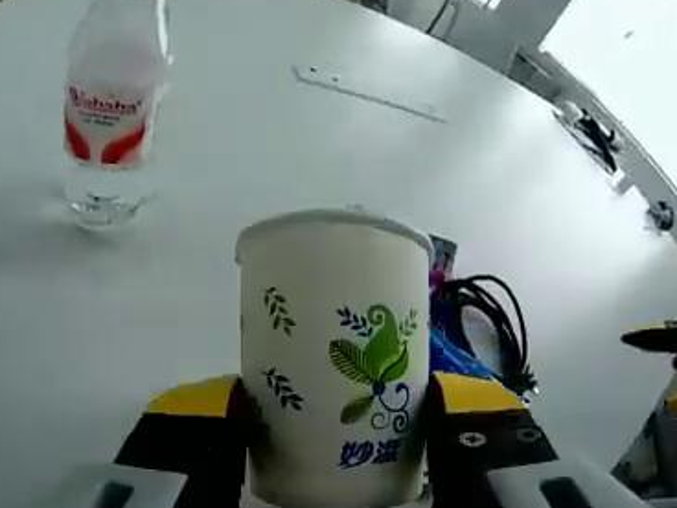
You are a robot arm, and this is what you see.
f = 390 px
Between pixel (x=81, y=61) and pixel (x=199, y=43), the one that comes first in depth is pixel (x=81, y=61).
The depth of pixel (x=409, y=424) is 10 centimetres.
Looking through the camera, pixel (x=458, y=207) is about 45 centimetres away.
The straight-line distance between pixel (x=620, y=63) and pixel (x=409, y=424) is 293 centimetres.
